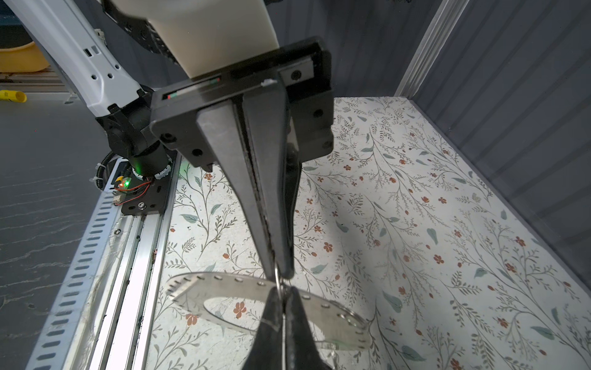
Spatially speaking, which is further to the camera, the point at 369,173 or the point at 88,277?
the point at 369,173

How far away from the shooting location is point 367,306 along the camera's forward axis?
31.5 cm

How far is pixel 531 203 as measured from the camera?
0.458 meters

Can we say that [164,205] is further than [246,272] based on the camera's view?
Yes

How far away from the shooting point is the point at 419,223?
0.414 meters

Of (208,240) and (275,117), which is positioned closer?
(275,117)

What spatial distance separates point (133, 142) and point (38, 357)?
272mm

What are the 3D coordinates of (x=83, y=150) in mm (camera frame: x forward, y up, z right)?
(443, 59, -430)

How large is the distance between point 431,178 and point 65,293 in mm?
699

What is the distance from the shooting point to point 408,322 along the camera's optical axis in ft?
1.005

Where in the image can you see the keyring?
(224,285)

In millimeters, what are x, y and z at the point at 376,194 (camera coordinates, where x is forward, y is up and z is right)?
(448, -29, 199)

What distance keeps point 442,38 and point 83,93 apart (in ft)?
2.861

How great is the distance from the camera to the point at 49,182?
38.9 centimetres

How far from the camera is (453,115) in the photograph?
61.3 cm

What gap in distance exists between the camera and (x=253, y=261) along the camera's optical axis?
339mm

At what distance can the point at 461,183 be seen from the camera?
492 mm

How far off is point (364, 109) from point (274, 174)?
65.0cm
